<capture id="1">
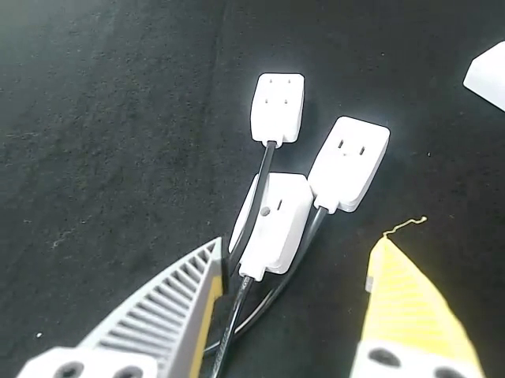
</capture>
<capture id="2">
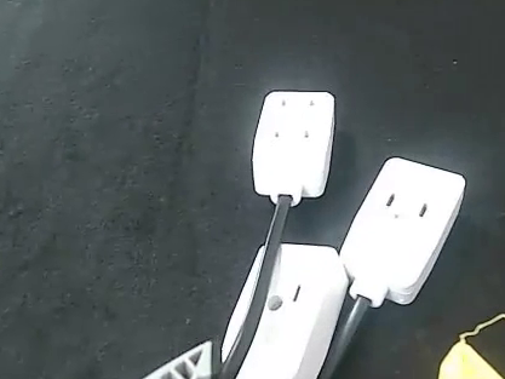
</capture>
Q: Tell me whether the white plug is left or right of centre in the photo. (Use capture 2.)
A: right
